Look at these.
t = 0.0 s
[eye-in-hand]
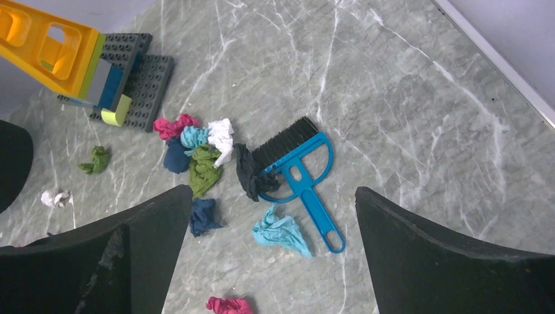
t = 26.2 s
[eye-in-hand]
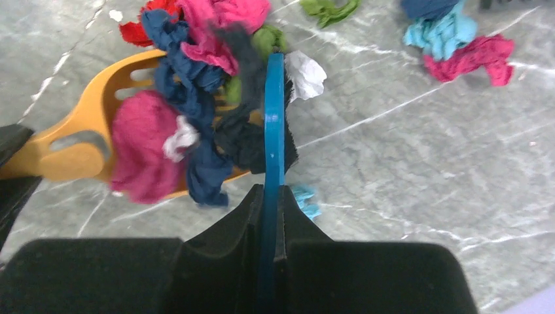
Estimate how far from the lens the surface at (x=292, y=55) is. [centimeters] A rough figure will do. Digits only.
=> 19
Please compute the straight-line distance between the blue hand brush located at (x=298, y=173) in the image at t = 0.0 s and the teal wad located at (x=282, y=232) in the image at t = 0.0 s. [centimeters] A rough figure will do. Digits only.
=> 7
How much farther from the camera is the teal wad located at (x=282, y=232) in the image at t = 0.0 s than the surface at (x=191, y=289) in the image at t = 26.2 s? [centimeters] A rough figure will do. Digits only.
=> 27
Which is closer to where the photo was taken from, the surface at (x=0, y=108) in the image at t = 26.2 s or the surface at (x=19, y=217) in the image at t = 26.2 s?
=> surface at (x=0, y=108) in the image at t = 26.2 s
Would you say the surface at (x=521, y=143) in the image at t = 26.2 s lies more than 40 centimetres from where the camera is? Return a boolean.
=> False
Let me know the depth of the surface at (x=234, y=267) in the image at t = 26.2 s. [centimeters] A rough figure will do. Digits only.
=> 5
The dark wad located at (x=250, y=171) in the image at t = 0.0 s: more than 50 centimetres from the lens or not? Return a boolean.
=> False
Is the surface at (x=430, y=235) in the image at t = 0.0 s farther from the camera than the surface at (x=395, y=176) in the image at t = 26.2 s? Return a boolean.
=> False
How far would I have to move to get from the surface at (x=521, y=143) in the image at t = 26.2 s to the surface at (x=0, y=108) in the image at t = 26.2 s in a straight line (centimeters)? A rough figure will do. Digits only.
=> 44
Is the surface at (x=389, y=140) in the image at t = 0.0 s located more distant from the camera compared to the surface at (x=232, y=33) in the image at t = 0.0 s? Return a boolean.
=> False
